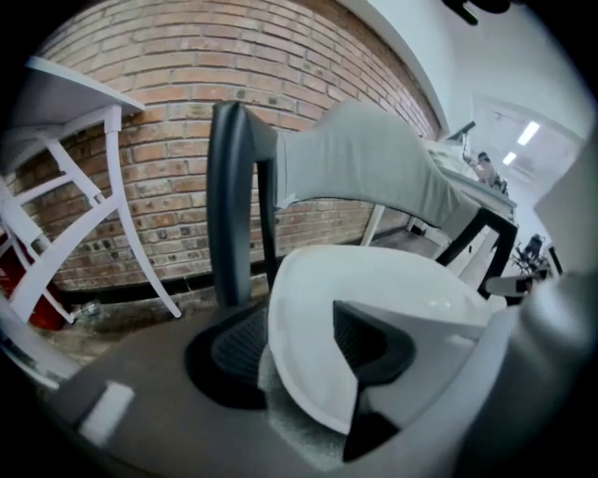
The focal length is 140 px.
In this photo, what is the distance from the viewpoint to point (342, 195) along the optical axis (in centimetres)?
34.6

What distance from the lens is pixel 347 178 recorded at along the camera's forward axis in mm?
326

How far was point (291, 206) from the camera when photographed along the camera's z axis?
0.643 metres

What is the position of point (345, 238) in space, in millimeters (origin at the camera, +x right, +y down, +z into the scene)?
(329, 31, 1011)

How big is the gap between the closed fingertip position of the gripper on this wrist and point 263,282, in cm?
72.9

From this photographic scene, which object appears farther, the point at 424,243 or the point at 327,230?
the point at 424,243

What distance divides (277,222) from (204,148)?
41.4 cm

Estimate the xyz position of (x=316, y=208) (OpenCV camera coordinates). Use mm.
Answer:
(81, -134, 722)

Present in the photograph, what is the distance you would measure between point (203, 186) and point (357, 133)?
1.620 feet

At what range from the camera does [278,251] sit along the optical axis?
0.746m

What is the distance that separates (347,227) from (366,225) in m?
0.252

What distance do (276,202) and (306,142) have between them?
0.124 m

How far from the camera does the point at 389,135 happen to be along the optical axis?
0.296 m

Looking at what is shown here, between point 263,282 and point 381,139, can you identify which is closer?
point 381,139

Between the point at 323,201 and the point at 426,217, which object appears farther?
the point at 323,201

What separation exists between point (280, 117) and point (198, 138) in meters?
0.287

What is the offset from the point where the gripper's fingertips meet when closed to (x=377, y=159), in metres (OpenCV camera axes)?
(0.195, -0.252, 0.208)

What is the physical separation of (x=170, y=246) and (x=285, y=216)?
0.509m

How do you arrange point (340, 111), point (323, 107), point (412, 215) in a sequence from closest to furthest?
point (340, 111) → point (412, 215) → point (323, 107)

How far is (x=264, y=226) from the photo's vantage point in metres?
0.207

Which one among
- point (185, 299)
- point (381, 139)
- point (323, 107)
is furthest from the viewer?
point (185, 299)

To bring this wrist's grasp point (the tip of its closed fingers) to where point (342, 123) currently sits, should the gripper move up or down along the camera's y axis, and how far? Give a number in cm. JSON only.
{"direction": "up", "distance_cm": 30.9}

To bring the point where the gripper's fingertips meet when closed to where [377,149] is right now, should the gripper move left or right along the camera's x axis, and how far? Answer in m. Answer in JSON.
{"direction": "right", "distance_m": 0.194}

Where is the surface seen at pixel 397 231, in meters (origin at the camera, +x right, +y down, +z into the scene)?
(1.215, -0.029, 1.565)

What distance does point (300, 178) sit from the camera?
24.4 cm

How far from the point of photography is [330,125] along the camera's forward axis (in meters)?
0.259

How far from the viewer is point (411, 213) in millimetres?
346
